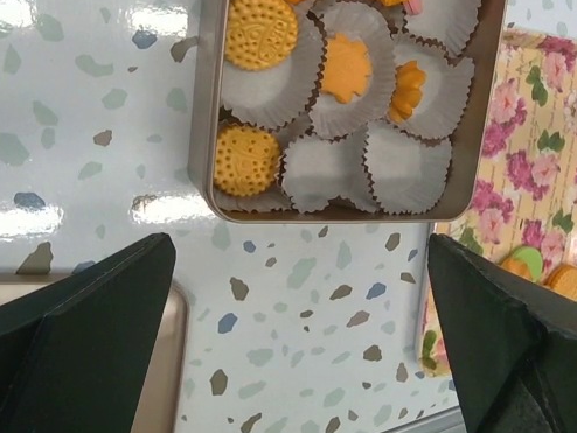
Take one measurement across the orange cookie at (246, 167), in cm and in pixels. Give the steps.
True size ≈ 4.4 cm
Endpoints: (244, 196), (249, 128)
Apparent size = √((249 − 244)² + (196 − 128)²) = 68 px
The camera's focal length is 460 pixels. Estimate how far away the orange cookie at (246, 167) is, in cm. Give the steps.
Depth = focal length × true size / apparent size = 460 × 4.4 / 68 = 29.8 cm
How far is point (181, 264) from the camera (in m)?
0.295
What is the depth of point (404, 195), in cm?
34.7
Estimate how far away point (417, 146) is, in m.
0.346
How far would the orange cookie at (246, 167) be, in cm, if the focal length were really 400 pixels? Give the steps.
Depth = focal length × true size / apparent size = 400 × 4.4 / 68 = 25.9 cm
